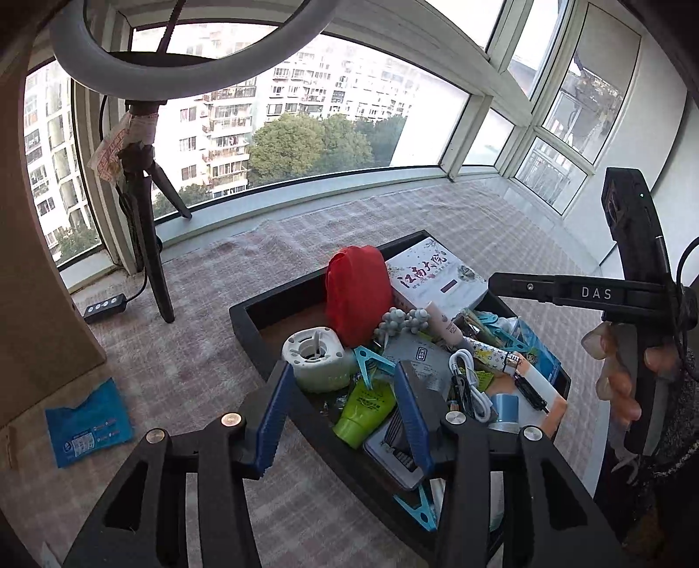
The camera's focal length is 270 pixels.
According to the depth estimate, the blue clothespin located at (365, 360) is 9.0 in from the camera.
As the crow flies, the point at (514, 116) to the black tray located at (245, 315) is 48.6 in.
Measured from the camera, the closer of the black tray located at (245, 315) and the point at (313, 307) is the black tray located at (245, 315).
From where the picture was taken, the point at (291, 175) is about 17.9 in away.
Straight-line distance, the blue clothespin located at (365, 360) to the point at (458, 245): 15.3 in.
